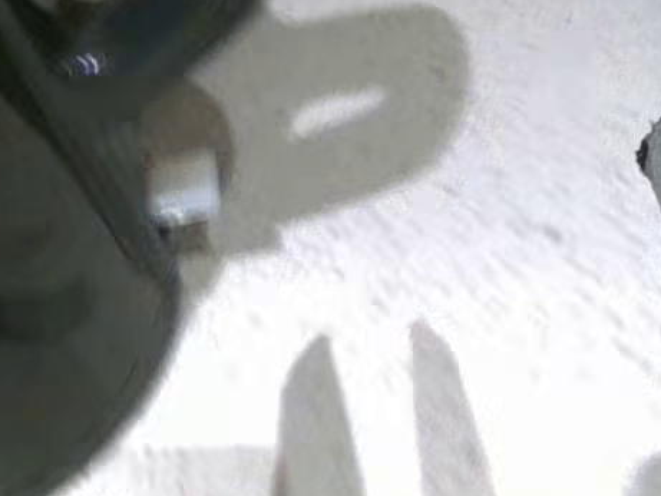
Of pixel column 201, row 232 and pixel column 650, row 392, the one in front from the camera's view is pixel column 650, row 392.
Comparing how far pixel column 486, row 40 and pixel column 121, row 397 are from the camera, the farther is pixel column 486, row 40.
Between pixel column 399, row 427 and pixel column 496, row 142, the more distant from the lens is pixel column 496, row 142.
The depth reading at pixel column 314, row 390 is 0.265 metres.
